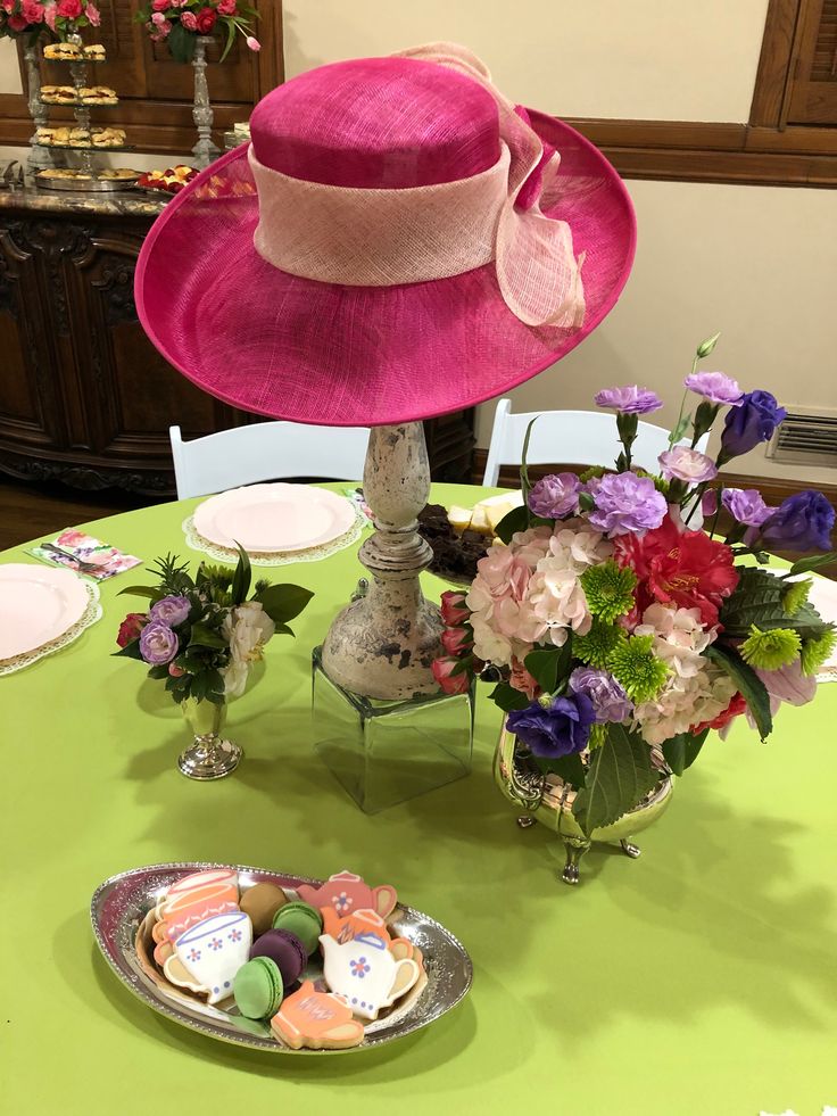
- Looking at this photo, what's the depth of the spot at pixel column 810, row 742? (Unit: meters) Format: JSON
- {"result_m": 1.34}
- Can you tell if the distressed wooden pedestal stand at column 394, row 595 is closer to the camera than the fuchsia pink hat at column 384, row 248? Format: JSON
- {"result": false}
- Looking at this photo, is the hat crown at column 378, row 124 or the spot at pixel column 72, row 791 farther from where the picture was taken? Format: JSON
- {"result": "spot at pixel column 72, row 791"}
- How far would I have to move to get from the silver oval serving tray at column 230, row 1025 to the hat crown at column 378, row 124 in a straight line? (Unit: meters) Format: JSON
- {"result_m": 0.69}
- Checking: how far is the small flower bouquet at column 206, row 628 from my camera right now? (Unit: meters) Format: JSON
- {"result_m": 1.21}
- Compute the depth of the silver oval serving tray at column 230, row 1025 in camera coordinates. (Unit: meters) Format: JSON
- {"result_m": 1.01}
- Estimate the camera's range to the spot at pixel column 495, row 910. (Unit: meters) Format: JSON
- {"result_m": 1.13}
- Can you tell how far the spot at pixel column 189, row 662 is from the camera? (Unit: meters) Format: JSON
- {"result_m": 1.21}
